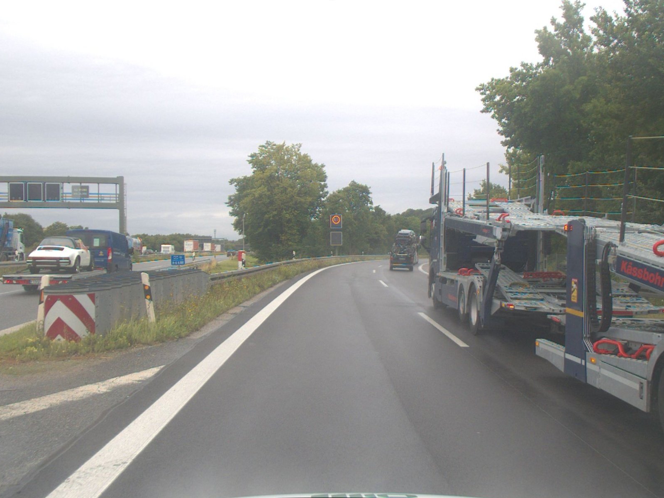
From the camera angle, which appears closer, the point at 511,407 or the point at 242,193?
the point at 511,407

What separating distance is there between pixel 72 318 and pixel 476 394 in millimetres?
5851

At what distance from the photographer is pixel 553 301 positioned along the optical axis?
989 cm

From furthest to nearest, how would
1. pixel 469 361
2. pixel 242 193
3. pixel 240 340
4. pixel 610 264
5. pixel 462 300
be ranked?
pixel 242 193, pixel 462 300, pixel 240 340, pixel 469 361, pixel 610 264

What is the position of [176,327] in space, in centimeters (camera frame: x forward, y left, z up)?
(1105, 256, -124)

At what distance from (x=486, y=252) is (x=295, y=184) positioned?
127ft

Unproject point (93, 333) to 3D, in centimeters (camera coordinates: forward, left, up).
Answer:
(994, 355, -119)

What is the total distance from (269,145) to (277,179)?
3.43 meters

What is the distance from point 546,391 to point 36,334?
8.01 m

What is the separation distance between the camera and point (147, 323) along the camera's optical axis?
10892mm

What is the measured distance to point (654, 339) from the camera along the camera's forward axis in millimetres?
5893

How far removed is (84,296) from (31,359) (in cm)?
119

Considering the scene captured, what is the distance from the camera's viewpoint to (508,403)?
7.04m

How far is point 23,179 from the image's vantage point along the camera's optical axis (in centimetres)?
6994

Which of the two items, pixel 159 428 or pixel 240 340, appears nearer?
pixel 159 428

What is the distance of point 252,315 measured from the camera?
15381 millimetres

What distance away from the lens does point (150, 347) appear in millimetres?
10141

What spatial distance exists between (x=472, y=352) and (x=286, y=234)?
4233cm

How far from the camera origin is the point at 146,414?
20.0ft

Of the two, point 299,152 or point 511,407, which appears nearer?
point 511,407

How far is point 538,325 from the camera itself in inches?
416

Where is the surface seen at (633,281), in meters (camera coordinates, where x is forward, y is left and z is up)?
(6.29, -2.83, -0.29)

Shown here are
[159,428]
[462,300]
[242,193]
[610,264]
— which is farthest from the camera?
[242,193]
